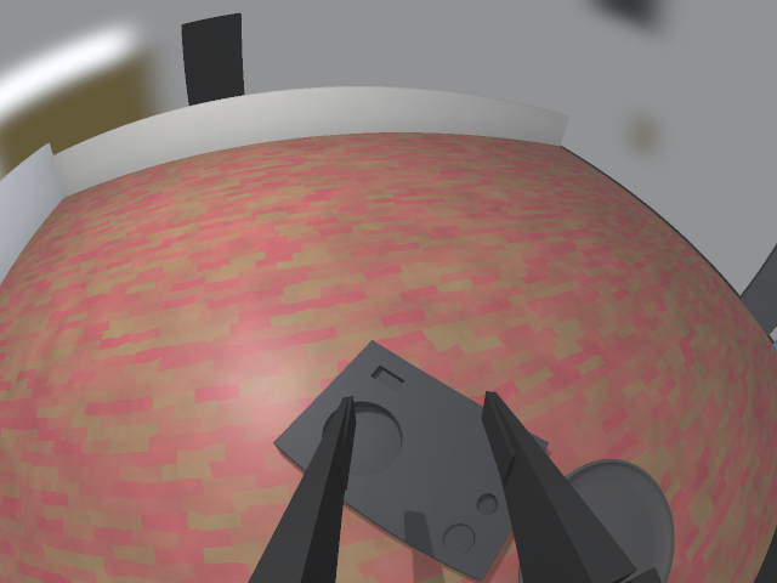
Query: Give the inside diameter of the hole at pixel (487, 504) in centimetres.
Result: 1.5 cm
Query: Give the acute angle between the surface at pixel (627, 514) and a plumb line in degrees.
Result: 90 degrees
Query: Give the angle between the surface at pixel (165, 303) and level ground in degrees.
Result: 0 degrees
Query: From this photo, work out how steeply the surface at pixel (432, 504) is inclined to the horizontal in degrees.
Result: 0 degrees
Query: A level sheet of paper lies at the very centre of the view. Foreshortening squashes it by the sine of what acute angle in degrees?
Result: 45 degrees
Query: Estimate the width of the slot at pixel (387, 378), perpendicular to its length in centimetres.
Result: 1.2 cm
